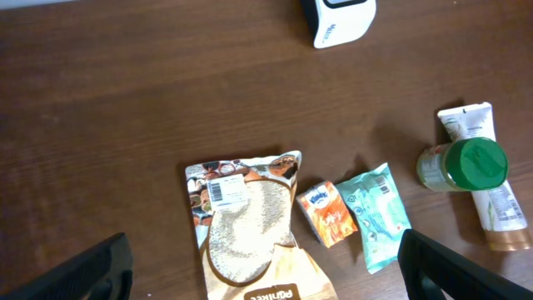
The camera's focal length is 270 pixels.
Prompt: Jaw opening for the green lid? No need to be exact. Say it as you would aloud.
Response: seventy-three millimetres

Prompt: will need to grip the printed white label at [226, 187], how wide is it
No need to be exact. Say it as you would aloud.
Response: fifty millimetres

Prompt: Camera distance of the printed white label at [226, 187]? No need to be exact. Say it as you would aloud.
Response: three hundred fifty-seven millimetres

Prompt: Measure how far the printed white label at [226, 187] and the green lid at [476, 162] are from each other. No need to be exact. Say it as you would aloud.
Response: three hundred fourteen millimetres

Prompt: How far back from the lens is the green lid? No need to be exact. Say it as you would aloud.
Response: three hundred twenty-nine millimetres

